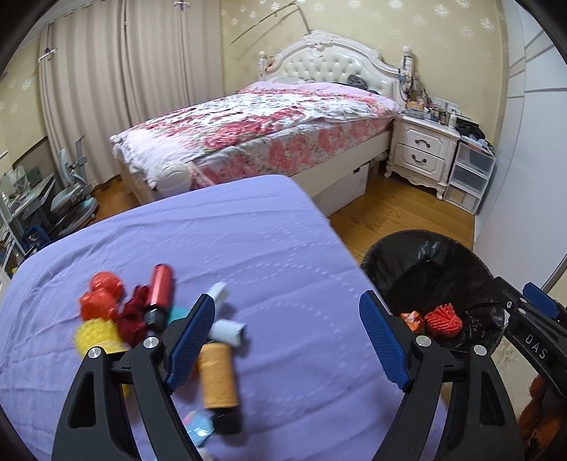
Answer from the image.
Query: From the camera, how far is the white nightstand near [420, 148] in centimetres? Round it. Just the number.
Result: 136
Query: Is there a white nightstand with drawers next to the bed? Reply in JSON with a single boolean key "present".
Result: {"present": true}
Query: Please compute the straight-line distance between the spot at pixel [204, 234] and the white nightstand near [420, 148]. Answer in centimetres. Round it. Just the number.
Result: 170
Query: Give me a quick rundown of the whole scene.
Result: It's a bedroom seen over a table with a light purple cover, with a cluster of small colorful items on the left and a round black container on the right. Dark gripper fingers reach in from the bottom and right edges. Behind the table are a bed, a white nightstand, long curtains and a wooden floor.
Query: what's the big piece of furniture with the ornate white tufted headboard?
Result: It's a bed.
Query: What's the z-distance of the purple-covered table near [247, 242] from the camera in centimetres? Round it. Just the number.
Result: 25
